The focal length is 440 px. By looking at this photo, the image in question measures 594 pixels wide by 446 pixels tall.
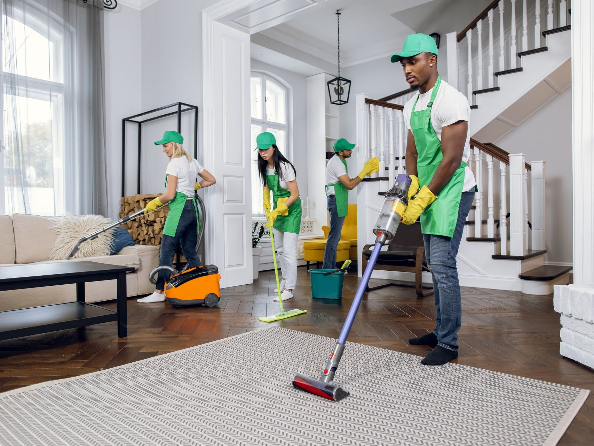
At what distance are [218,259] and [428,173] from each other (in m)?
2.65

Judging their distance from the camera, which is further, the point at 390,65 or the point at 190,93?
the point at 390,65

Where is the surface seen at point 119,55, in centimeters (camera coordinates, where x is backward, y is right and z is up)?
(-503, -201, 190)

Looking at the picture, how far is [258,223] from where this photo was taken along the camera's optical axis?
6161mm

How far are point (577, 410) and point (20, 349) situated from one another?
259 cm

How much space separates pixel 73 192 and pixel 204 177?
162cm

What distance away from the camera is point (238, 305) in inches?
135

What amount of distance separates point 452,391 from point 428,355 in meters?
0.34

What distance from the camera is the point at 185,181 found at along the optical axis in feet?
12.1

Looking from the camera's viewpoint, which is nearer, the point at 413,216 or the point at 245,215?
the point at 413,216

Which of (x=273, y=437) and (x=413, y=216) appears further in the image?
(x=413, y=216)

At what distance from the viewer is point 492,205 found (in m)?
4.18

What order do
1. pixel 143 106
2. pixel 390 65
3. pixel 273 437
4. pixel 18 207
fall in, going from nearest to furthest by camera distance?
pixel 273 437
pixel 18 207
pixel 143 106
pixel 390 65

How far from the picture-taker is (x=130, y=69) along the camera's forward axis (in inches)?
202

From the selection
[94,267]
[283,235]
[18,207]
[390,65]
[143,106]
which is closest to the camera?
[94,267]

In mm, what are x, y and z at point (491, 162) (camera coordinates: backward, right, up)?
(-4138, 1866, 575)

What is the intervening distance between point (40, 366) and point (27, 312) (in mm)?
628

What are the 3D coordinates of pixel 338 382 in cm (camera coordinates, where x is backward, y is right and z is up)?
(-175, 17, -64)

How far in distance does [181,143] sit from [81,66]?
5.98 ft

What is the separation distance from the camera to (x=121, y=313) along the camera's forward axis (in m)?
2.52

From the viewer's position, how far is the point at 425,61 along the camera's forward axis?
1.92m

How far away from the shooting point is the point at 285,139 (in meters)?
7.11

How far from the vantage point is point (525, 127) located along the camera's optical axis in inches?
210
